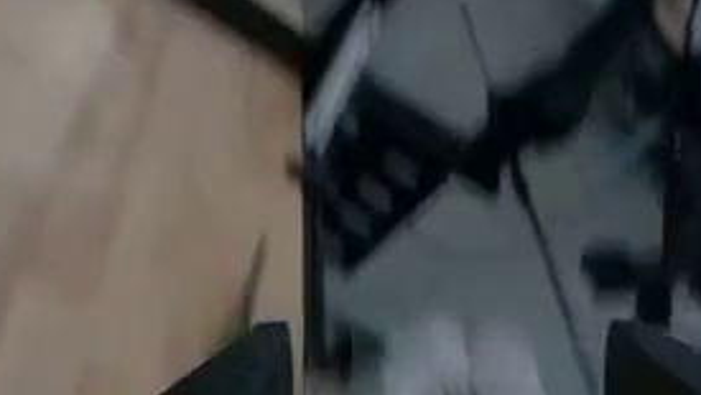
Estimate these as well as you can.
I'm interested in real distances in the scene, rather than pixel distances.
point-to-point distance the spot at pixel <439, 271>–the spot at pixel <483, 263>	0.288 meters
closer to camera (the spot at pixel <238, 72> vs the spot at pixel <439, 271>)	the spot at pixel <238, 72>
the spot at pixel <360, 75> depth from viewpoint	0.928 meters
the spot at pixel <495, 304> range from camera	2.666 meters
